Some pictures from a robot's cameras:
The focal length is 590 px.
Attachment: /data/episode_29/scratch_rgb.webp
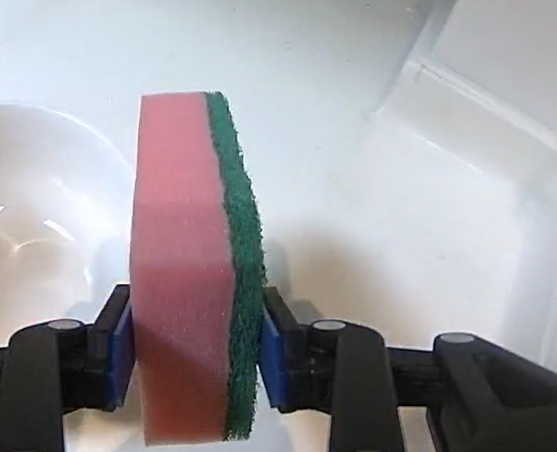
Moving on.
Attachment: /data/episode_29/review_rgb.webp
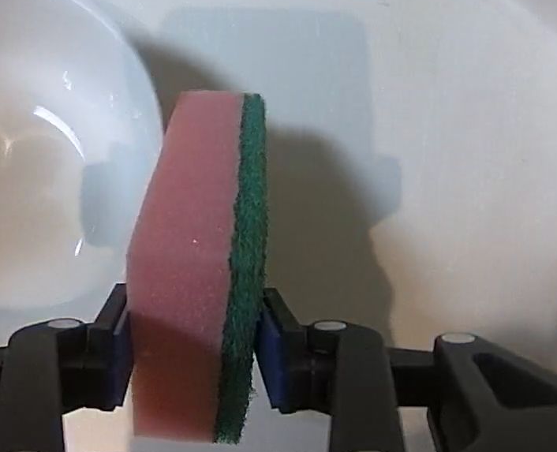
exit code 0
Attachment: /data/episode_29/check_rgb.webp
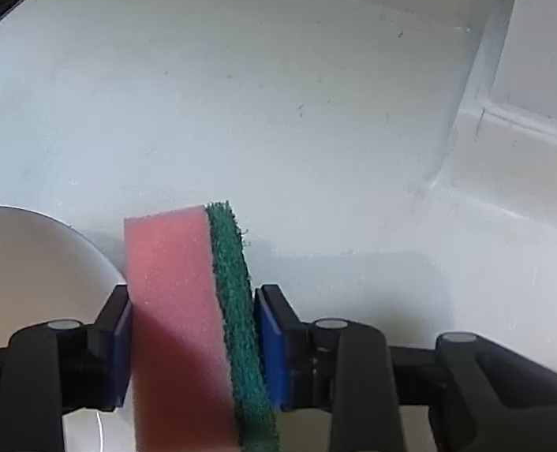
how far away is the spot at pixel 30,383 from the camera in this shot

0.075 metres

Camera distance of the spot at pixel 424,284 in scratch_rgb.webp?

0.328 metres

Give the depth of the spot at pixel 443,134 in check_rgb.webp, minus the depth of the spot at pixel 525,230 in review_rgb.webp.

0.044 metres

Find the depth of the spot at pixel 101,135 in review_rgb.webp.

0.239 metres

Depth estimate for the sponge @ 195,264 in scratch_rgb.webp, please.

0.118 metres

